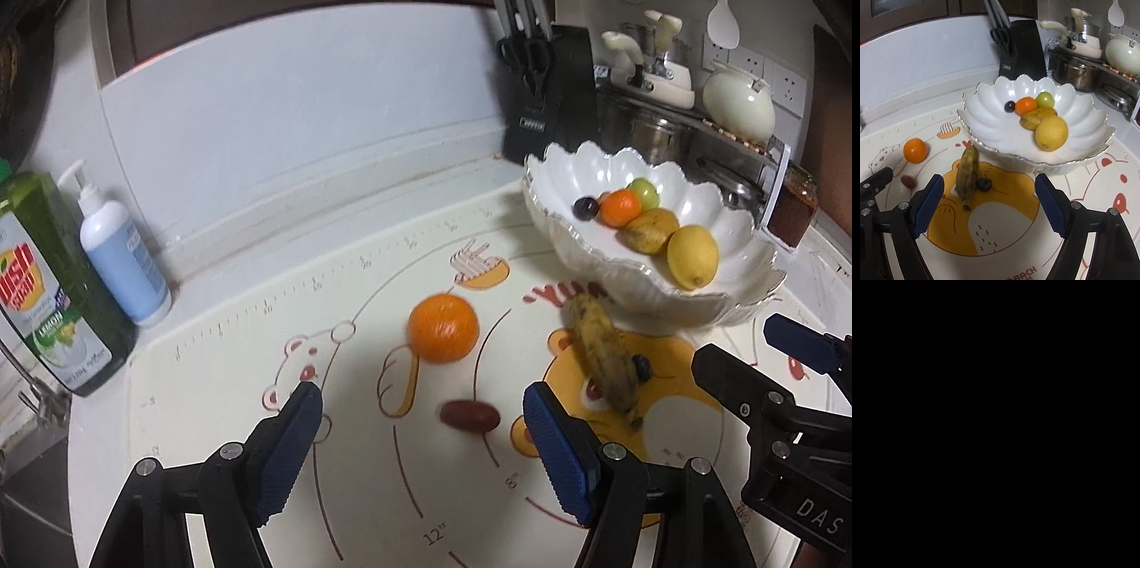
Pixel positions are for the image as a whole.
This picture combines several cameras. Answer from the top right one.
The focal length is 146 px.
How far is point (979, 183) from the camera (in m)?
0.192
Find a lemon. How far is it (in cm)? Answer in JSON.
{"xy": [1051, 133], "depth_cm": 20.6}
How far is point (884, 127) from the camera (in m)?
0.335
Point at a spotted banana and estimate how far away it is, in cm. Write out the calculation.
Pixel: (967, 174)
Endpoints: (956, 175), (977, 178)
Apparent size = sqrt((977 - 956)^2 + (178 - 175)^2) = 21 px
Real size: about 3.0 cm
Depth = focal length * real size / apparent size = 146 * 3.0 / 21 = 20.9 cm
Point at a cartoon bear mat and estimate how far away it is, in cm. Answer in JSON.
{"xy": [1011, 233], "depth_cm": 14.9}
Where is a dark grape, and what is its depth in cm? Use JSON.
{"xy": [984, 184], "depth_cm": 19.2}
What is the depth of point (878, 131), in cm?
32.3
